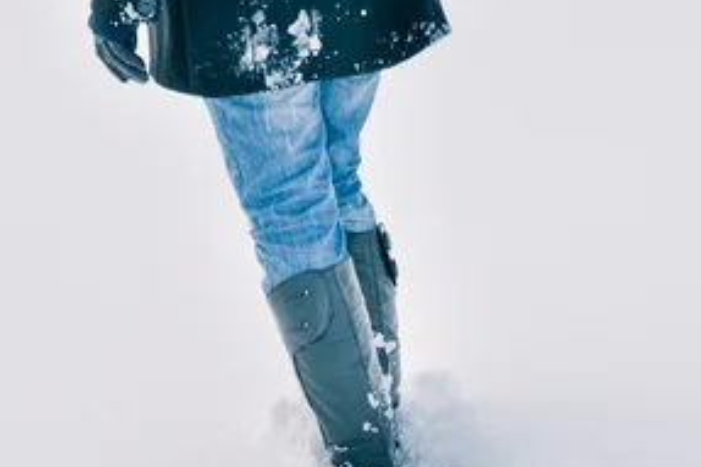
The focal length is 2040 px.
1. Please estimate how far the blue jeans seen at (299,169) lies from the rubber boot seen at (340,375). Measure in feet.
1.0 feet
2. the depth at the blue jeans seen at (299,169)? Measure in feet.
9.2 feet
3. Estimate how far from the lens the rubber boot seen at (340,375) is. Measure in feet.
9.6 feet
